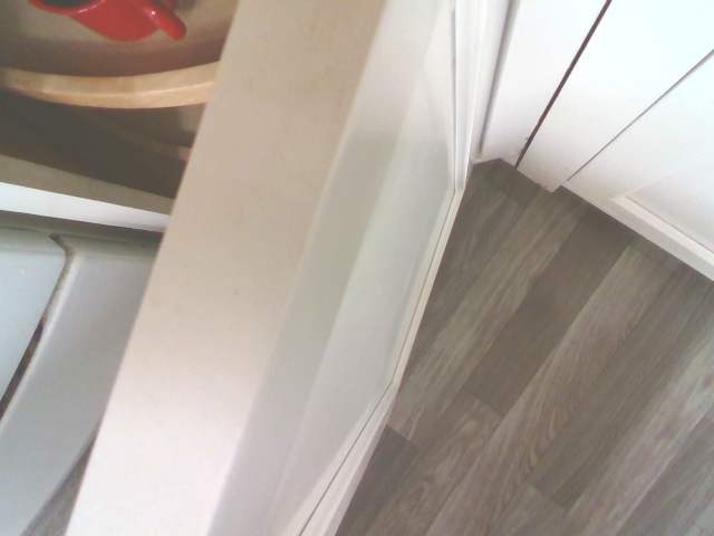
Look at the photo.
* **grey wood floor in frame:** Yes
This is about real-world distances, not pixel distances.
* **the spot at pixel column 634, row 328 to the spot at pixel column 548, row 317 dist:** 102 millimetres
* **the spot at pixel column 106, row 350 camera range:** 764 millimetres
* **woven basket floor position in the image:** Not found
